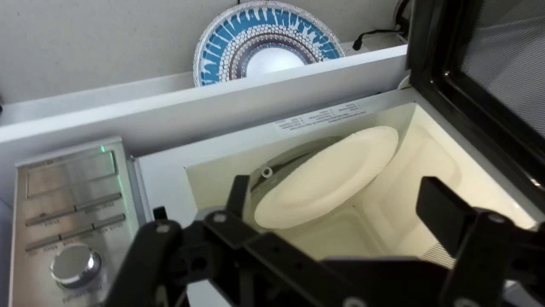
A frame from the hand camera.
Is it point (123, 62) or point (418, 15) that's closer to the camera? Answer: Point (418, 15), by the look of it.
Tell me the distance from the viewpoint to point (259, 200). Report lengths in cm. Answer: Its depth is about 39.9 cm.
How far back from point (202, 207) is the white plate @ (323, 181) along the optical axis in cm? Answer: The gap is 7.8 cm.
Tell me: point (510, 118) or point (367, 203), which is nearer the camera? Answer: Point (510, 118) is closer to the camera.
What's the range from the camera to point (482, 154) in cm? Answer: I'd estimate 36.3 cm.
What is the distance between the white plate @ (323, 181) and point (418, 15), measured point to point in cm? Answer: Just about 24.1 cm.
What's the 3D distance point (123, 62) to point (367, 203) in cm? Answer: Around 67.6 cm.
